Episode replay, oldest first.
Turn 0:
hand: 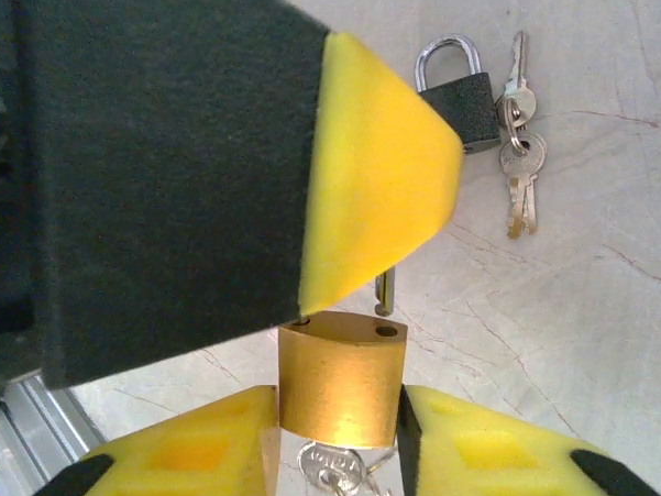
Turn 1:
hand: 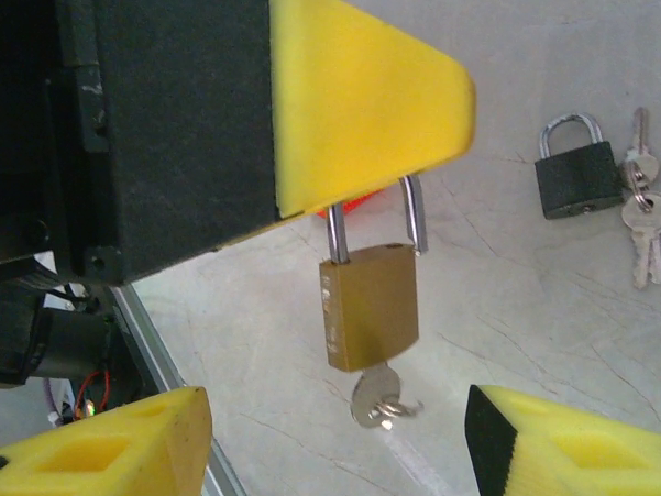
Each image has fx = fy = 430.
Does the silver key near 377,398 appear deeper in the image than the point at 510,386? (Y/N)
N
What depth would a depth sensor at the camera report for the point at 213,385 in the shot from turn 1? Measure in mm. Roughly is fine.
319 millimetres
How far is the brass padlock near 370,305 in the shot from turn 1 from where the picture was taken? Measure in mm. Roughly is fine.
93 millimetres
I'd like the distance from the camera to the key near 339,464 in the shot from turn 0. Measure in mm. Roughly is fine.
98 millimetres
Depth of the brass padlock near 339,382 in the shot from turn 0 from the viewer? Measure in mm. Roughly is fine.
80 millimetres
